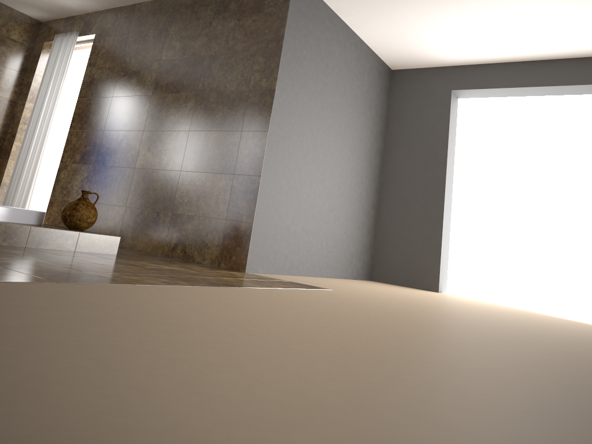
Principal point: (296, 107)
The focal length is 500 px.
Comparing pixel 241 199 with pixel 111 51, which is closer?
pixel 241 199

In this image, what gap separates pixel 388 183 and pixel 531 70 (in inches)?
77.6

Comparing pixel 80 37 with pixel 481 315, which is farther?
pixel 80 37

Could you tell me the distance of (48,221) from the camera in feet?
16.5

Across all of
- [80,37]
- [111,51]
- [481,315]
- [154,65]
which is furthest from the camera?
[80,37]

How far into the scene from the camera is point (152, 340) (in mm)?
1042

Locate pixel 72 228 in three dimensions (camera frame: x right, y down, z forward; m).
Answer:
(-1.50, 0.81, 3.36)

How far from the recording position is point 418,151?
5691 mm

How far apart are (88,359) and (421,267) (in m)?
4.92

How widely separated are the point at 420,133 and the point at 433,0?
5.94 ft

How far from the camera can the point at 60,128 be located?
6.14 m

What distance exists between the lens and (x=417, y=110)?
5852mm

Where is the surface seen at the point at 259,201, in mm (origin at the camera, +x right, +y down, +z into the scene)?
(-276, 722, 3821)

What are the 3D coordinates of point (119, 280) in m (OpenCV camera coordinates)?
(-0.71, 0.70, 2.01)

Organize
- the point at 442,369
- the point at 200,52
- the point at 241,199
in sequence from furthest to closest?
the point at 200,52, the point at 241,199, the point at 442,369

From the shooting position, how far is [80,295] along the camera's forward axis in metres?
1.49

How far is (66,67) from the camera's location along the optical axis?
5694 millimetres

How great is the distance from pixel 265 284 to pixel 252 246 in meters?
0.85

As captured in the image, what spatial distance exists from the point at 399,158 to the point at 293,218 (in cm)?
201

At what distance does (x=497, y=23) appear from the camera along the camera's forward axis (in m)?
4.69

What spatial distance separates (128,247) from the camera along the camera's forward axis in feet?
14.3

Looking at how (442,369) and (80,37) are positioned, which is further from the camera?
(80,37)

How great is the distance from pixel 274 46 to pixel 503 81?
2750 millimetres
